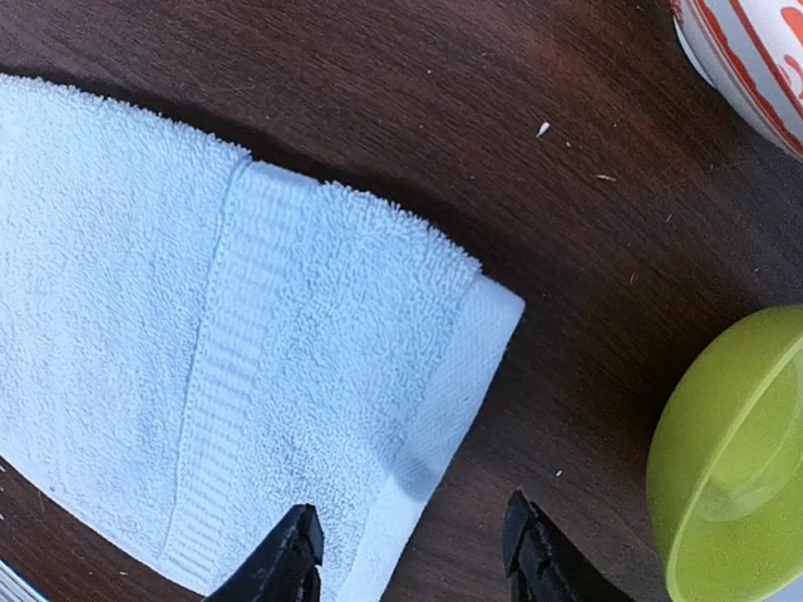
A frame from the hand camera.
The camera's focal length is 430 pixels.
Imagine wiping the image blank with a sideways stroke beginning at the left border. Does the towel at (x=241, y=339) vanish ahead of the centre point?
Yes.
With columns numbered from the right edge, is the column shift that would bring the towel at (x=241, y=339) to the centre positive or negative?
Negative.
